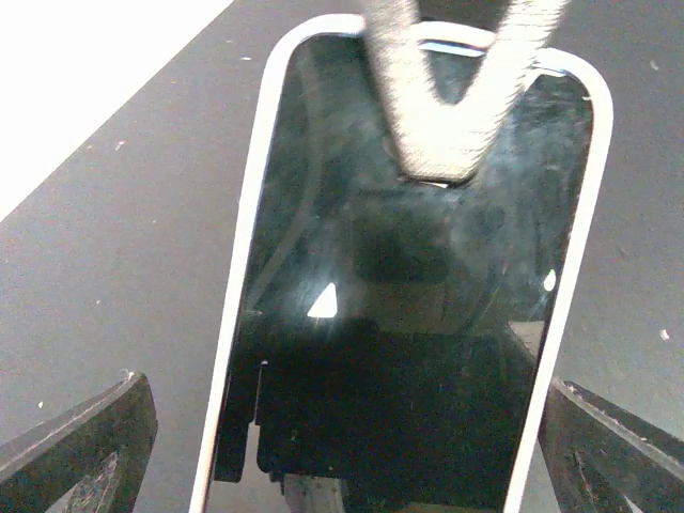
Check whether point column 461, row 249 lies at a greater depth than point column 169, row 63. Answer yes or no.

No

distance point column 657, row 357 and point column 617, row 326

Around 21mm

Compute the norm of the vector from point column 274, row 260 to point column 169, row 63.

Around 563mm

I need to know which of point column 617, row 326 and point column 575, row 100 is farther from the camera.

Point column 617, row 326

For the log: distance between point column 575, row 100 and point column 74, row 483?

Around 121mm

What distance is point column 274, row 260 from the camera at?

Around 93mm

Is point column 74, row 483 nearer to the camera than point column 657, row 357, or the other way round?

Point column 74, row 483

